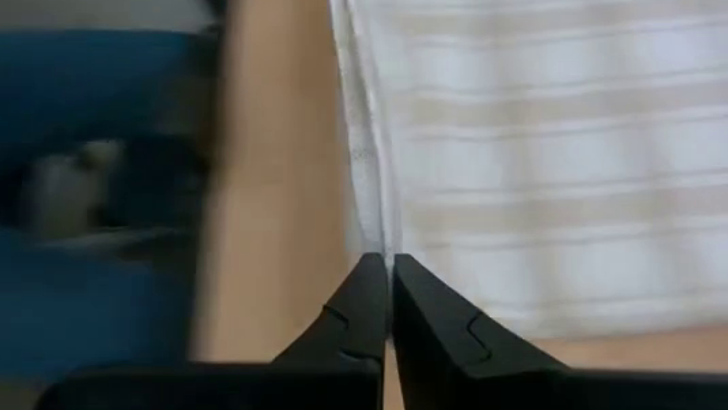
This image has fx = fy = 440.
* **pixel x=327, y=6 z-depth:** 13.3 inches.
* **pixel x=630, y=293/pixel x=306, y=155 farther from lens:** Pixel x=306, y=155.
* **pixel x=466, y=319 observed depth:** 2.9 inches.
